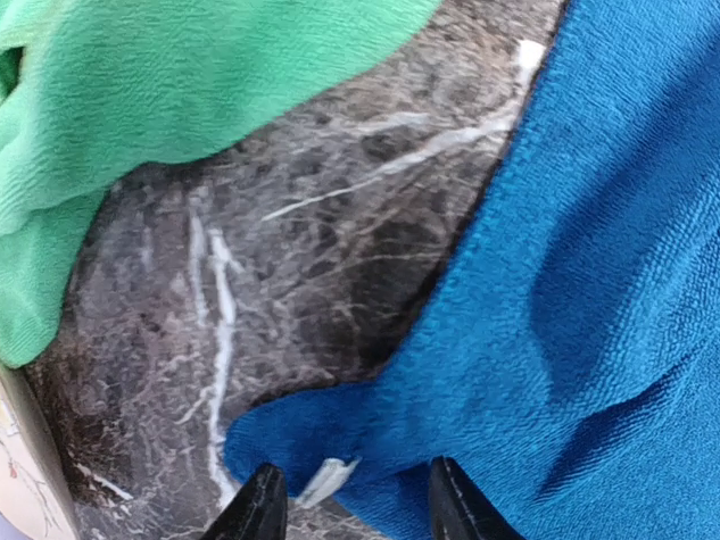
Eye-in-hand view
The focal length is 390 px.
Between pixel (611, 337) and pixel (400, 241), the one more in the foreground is pixel (611, 337).
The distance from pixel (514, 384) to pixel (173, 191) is 10.7 cm.
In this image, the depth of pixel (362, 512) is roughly 10.6 cm.
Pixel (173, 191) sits 10.2 cm from the camera.
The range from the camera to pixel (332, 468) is 9.8 cm.
